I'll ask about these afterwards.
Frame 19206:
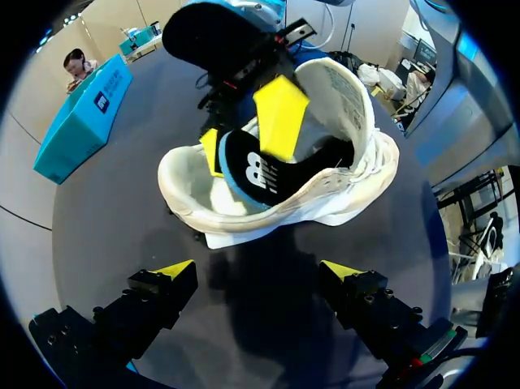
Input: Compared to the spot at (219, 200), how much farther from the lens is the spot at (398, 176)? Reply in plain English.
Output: Measured from the camera, the spot at (398, 176) sits behind the spot at (219, 200) by 7.8 cm.
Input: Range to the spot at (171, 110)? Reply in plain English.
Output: The estimated depth of the spot at (171, 110) from the camera is 28.6 cm.
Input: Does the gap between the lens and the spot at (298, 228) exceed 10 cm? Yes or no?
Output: yes
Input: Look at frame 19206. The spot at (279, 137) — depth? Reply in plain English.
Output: The depth of the spot at (279, 137) is 9.1 cm.
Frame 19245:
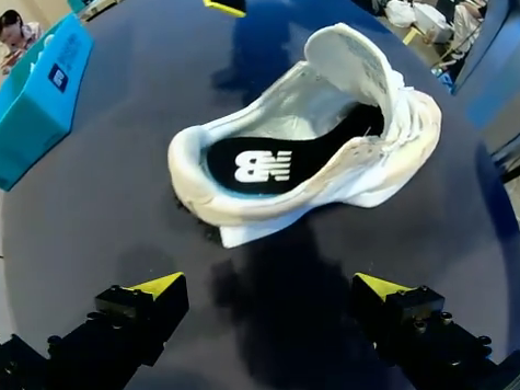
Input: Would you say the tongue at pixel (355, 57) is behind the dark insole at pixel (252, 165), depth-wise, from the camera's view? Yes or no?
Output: no
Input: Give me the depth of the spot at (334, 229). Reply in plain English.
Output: Measured from the camera, the spot at (334, 229) is 22.3 cm away.
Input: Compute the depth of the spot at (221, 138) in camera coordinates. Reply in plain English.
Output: From the viewpoint of this photo, the spot at (221, 138) is 16.9 cm away.
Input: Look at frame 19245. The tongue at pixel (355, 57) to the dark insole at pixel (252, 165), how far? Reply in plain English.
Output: Going straight from the tongue at pixel (355, 57) to the dark insole at pixel (252, 165) covers 10.4 cm.
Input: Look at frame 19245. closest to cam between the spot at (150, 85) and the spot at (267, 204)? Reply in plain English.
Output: Looking at the spot at (150, 85) and the spot at (267, 204), the camera sits closer to the spot at (267, 204).
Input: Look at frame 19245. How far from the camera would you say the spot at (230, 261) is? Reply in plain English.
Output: The camera sees the spot at (230, 261) at a depth of 22.4 cm.
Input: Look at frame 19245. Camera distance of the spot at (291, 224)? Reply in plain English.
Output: The spot at (291, 224) lies at roughly 22.9 cm from the camera.
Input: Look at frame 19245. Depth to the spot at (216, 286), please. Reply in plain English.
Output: The estimated depth of the spot at (216, 286) from the camera is 21.8 cm.
